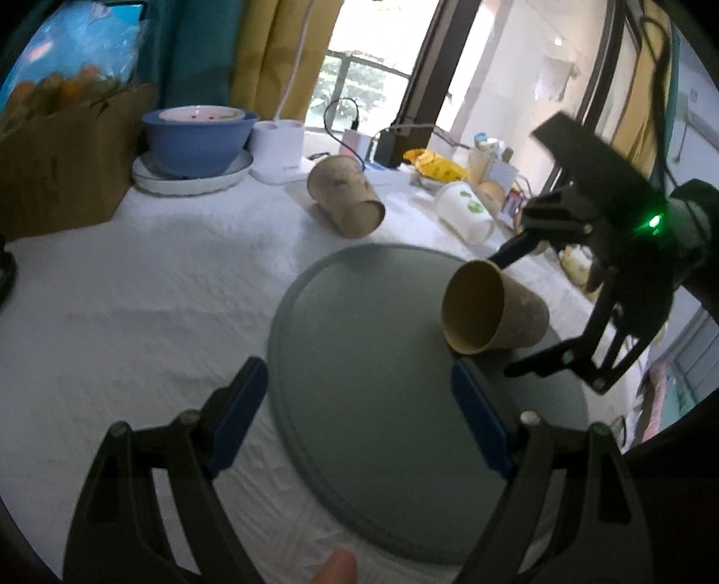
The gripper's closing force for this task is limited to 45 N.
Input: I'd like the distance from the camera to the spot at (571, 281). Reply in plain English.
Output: The depth is 40.8 centimetres.
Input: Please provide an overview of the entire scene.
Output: A table with a white covering stands near a window with yellow and teal curtains. Several cups lie on their sides, one of them on a round grey surface beside a black gripper with a green light. A cardboard box, a bowl and assorted small items are arranged towards the back of the table.
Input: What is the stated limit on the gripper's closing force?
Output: The closing force is limited to 45 N.
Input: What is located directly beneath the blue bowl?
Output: A white plate
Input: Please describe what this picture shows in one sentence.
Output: The picture shows robotic grippers over a table with a white covering, on which paper cups, a round grey surface and a blue bowl can be seen.
